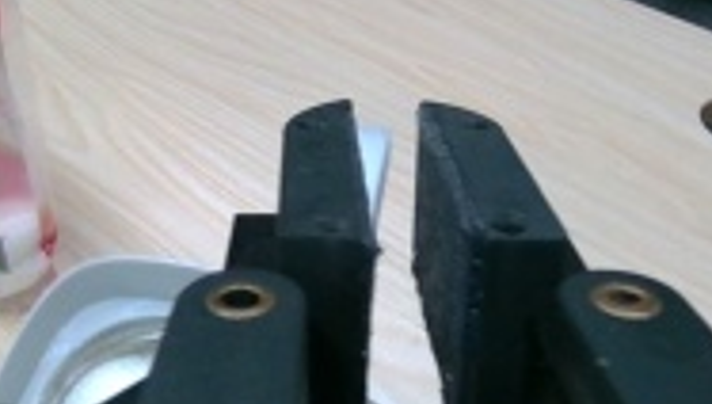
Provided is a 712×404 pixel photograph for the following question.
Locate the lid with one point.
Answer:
[375, 161]

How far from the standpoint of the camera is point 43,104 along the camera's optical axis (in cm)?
47.4

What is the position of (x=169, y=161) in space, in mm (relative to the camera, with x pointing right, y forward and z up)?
(-101, 442, 22)

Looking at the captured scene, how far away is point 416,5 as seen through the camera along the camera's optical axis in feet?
1.872

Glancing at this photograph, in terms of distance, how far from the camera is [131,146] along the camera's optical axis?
45.0 cm

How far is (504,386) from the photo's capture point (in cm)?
8.2

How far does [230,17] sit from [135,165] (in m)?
0.158

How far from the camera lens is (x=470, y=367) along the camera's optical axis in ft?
0.268

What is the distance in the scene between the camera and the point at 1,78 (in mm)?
281

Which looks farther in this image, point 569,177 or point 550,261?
point 569,177

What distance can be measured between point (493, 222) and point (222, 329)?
28mm

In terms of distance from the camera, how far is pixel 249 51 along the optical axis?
52.1 cm

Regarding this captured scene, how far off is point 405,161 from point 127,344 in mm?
223

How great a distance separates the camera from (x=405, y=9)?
0.567m

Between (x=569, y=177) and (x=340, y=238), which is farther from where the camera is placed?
(x=569, y=177)

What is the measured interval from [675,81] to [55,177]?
37.1 cm

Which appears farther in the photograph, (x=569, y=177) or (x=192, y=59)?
(x=192, y=59)

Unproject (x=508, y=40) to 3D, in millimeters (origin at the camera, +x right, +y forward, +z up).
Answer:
(99, 542, 107)
